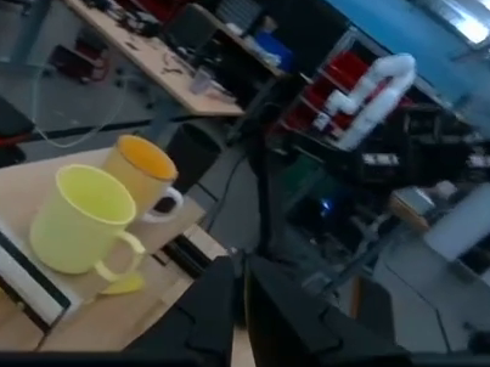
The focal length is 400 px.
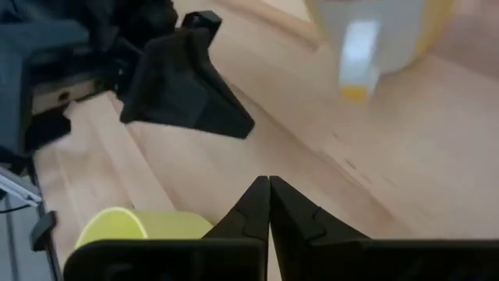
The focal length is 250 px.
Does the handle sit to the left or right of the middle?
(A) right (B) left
A
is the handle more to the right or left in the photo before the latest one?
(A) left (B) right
A
